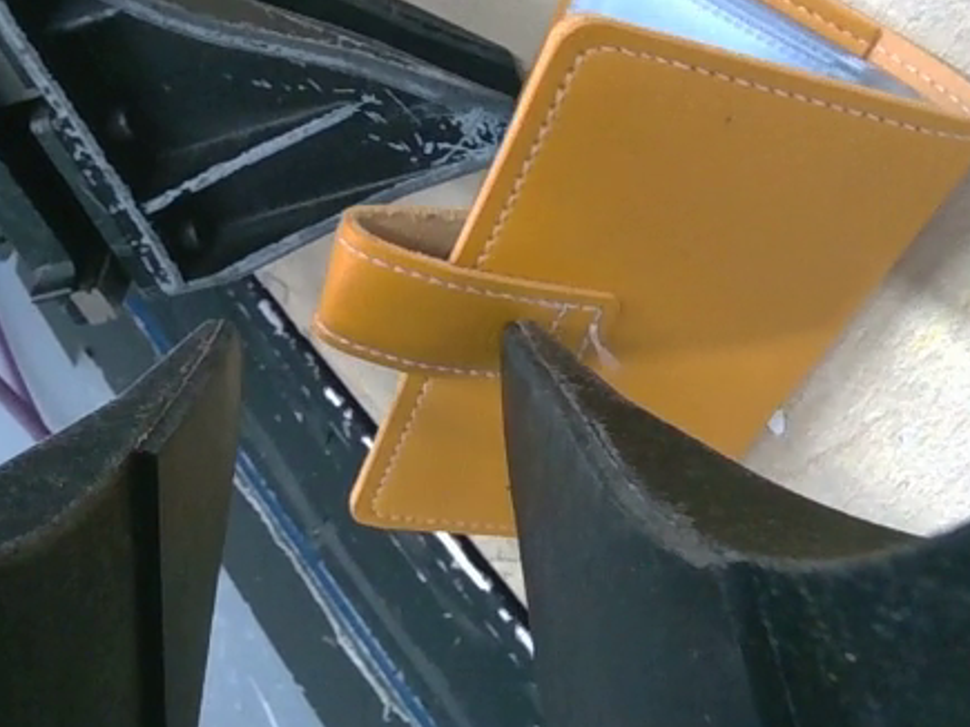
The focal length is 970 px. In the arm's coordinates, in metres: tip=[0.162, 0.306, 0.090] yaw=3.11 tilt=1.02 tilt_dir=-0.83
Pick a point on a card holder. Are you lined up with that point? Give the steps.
Card holder: pixel (745, 139)
Spot straight below the gripper: (368, 338)
Gap right in the picture ~ 0.039 m
Gap up in the picture ~ 0.031 m
Picture right, in the arm's axes = (cos(yaw), sin(yaw)) = (cos(3.11), sin(3.11)) = (-1.000, 0.032)
Picture up, in the arm's axes = (-sin(yaw), cos(yaw)) = (-0.032, -1.000)
Move = gap right * picture right + gap up * picture up = 0.039 * (-1.000, 0.032) + 0.031 * (-0.032, -1.000) = (-0.040, -0.030) m
Goal = tip + move = (0.162, 0.306) + (-0.040, -0.030) = (0.122, 0.276) m
Distance to move = sqrt((-0.040)**2 + (-0.030)**2) = 0.050 m
Lined up (within 0.02 m)? 0.050 >= 0.02, so no
